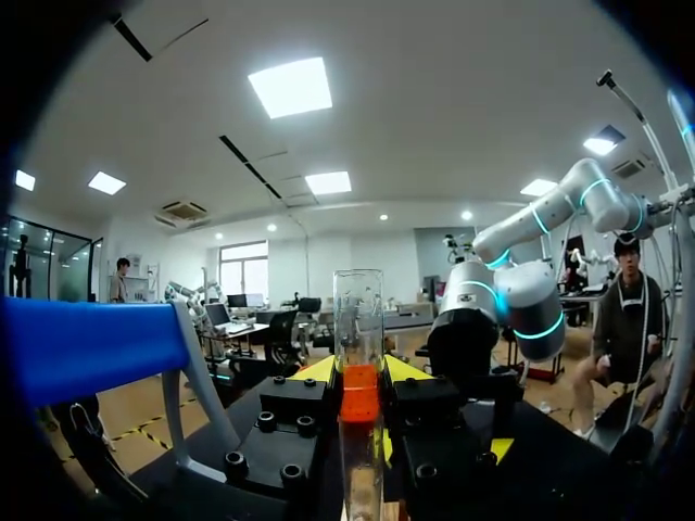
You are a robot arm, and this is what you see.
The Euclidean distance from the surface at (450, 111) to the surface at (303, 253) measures 14.7 ft.
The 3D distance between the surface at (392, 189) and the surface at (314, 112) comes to 6.8 ft.
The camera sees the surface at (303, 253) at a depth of 17.9 ft.
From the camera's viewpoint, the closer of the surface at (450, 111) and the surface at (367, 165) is the surface at (450, 111).
